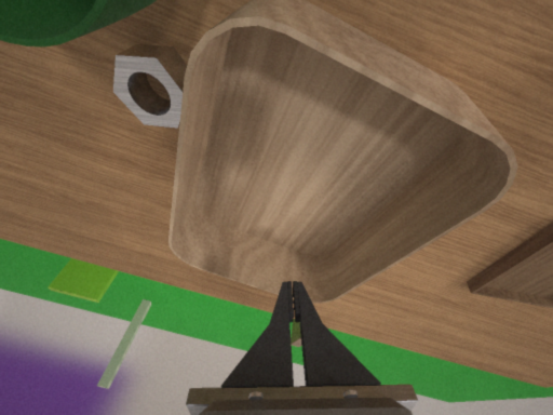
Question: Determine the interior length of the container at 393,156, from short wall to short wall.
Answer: about 186mm

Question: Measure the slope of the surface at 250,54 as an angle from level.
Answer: about 0°

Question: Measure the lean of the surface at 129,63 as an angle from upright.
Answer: about 90°

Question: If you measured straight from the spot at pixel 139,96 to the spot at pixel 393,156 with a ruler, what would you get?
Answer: about 163mm

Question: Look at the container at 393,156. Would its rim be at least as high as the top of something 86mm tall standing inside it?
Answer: no

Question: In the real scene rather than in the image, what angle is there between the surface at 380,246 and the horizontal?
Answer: about 90°

